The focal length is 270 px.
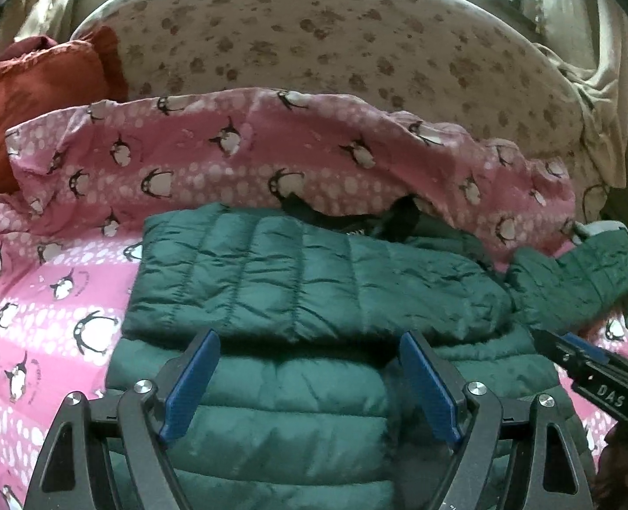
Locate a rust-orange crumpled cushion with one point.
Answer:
(28, 106)

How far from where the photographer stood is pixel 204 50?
32.2 cm

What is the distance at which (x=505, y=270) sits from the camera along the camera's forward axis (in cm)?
37.8

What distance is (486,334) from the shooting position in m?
0.230

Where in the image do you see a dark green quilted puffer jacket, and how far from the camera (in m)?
(313, 286), 0.220 m

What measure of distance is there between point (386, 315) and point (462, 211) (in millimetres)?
275

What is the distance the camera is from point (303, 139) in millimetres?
347

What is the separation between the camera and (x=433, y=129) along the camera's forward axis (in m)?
0.338

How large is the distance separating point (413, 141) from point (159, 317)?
1.178 ft

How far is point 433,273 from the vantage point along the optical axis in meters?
0.282

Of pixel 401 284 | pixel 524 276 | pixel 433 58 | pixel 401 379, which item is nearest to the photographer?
pixel 401 379

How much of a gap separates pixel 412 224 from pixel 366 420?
272mm

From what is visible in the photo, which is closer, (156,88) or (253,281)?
(253,281)

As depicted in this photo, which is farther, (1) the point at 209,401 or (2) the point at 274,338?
(2) the point at 274,338

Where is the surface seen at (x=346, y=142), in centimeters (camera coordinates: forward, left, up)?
(34.9, -4.5, 15.5)

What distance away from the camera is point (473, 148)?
1.162 feet

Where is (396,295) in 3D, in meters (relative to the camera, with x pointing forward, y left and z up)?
(0.231, -0.073, -0.035)

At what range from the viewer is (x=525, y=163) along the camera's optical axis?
37.3 cm
